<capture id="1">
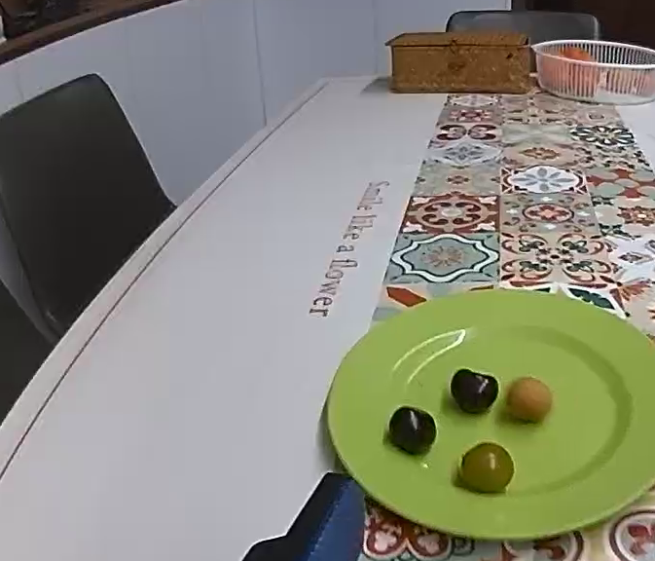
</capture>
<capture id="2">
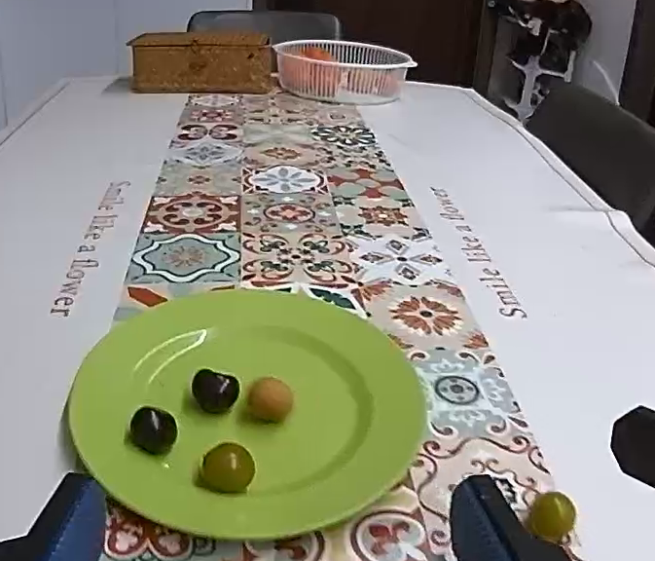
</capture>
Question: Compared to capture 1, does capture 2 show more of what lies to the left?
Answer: No.

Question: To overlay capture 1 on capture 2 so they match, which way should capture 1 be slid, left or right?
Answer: Left.

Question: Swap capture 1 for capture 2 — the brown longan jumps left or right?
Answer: Left.

